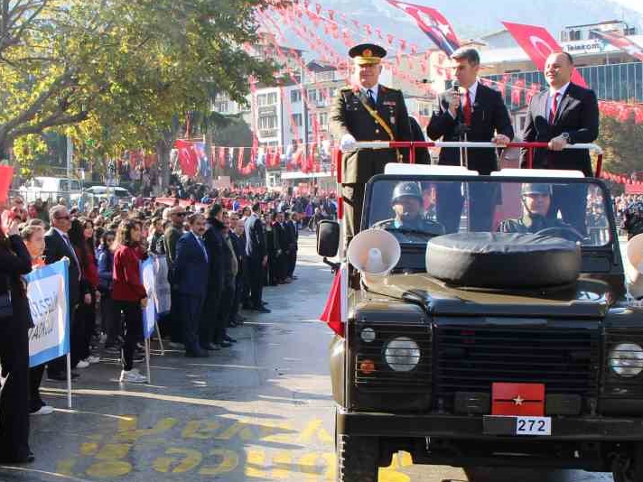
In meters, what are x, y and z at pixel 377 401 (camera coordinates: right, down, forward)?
(0.32, 0.92, 6.65)

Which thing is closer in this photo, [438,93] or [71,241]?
[438,93]

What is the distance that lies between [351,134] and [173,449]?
293 cm

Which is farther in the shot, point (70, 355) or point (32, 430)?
point (70, 355)

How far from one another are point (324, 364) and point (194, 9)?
42.8 feet

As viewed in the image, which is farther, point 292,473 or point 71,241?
point 71,241

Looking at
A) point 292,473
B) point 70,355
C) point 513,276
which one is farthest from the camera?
point 70,355

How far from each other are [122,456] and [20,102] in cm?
2496

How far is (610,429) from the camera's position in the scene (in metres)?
6.59

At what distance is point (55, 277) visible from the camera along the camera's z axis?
1060cm

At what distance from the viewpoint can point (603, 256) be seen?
26.3 feet

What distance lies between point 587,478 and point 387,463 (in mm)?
2305

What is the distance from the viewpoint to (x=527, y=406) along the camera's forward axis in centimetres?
661

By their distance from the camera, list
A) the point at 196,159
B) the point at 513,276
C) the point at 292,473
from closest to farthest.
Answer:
the point at 513,276 < the point at 292,473 < the point at 196,159

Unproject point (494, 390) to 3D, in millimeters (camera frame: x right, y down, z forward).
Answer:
(981, 853, 6630)

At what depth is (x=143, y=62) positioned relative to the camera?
88.6 feet

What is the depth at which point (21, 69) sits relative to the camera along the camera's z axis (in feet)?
93.5

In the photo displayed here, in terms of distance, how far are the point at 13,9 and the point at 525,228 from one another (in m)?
20.5

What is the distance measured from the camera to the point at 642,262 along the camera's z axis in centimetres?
757

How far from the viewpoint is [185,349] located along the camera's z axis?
16.2m

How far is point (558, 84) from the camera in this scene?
9179 mm

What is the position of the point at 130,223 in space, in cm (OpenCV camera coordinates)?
(-225, -21, 1349)

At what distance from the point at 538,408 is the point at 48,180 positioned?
135 ft
